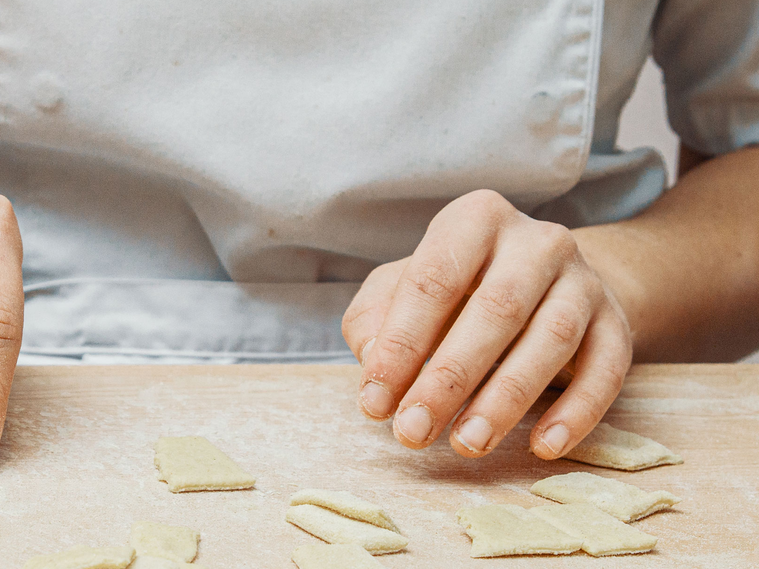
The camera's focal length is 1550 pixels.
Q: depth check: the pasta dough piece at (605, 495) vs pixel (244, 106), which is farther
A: I think pixel (244, 106).
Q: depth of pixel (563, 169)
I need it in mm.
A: Roughly 619 mm from the viewpoint.
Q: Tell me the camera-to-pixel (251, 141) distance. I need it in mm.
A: About 594 mm.
